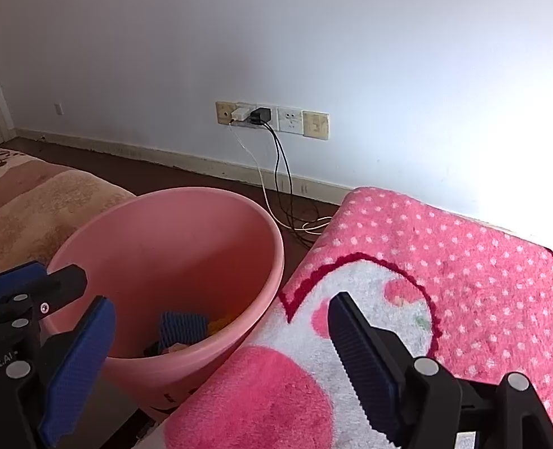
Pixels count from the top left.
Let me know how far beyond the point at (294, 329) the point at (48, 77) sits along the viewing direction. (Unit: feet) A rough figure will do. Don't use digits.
Five feet
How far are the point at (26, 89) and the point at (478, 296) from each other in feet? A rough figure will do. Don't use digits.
Nine feet
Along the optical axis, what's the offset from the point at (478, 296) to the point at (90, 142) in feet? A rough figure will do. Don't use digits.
Five feet
